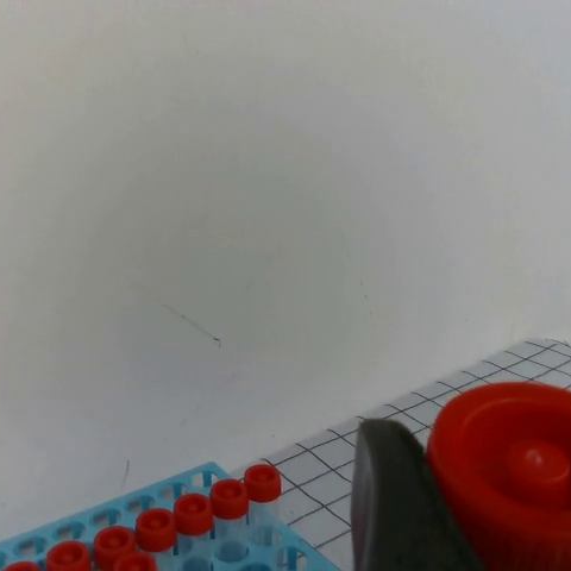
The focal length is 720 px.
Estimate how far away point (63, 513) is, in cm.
65.8
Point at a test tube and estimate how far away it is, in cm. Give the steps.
Position in the image: (192, 510)
Edge pixels: (177, 532), (209, 532)
Size in the image = 209 - 177 = 32 px
True size ~ 2.3 cm
Depth = focal length * true size / size in the image = 720 * 2.3 / 32 = 51.7 cm
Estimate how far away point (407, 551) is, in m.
0.07
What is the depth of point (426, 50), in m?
0.73
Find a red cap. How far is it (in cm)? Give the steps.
Position in the image: (230, 499)
Edge pixels: (229, 479), (229, 519)
Size in the image = 519 - 479 = 40 px
True size ~ 3.0 cm
Depth = focal length * true size / size in the image = 720 * 3.0 / 40 = 54.0 cm
